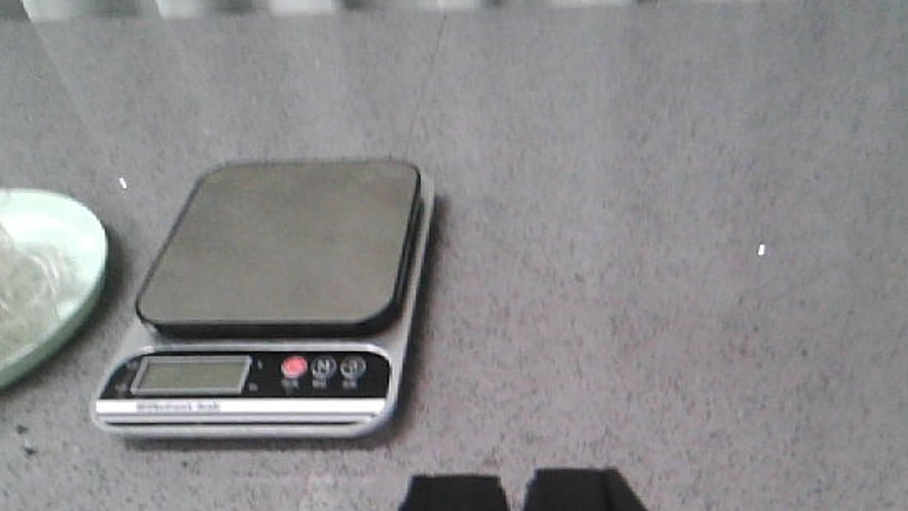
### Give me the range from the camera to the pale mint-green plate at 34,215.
52.7cm.

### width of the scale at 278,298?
14.3cm or so.

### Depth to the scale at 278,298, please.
Roughly 42.0cm from the viewpoint.

